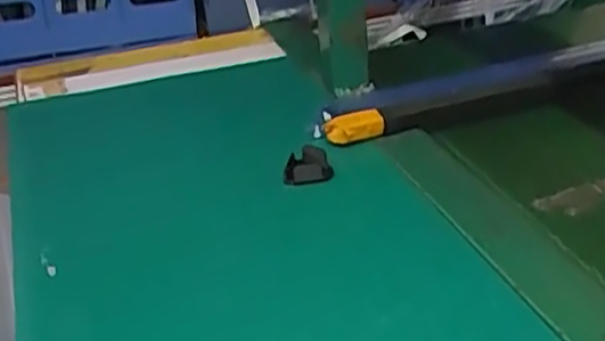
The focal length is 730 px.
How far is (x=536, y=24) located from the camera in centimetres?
99.6

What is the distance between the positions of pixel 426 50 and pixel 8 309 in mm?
835

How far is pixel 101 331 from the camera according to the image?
1.874ft

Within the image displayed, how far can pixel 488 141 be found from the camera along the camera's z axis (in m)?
0.678

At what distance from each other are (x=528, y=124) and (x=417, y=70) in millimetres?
243

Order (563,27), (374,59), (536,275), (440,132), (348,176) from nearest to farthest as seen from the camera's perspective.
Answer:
(536,275) < (348,176) < (440,132) < (374,59) < (563,27)

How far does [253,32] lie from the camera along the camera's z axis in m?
0.894

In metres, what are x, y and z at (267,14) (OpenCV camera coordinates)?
(-0.045, -0.199, 0.925)

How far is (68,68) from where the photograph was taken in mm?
800

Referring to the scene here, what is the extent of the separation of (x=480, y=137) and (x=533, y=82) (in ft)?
0.241

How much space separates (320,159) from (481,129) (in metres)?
0.174

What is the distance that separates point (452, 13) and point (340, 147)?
47.0cm

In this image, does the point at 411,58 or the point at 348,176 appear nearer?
the point at 348,176

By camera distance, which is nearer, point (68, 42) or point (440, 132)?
point (440, 132)

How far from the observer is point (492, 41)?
3.210 feet

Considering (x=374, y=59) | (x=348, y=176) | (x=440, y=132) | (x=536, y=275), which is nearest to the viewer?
(x=536, y=275)

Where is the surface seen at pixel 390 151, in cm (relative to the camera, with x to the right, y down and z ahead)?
(7.7, -1.7, 63.4)

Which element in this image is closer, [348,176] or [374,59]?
[348,176]

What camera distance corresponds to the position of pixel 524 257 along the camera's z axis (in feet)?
1.629

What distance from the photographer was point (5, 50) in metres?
0.804

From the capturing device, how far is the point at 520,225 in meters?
0.540

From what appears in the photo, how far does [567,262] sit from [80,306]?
1.156 ft

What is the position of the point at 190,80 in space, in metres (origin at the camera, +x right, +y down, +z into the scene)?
(-0.126, -0.102, 0.821)
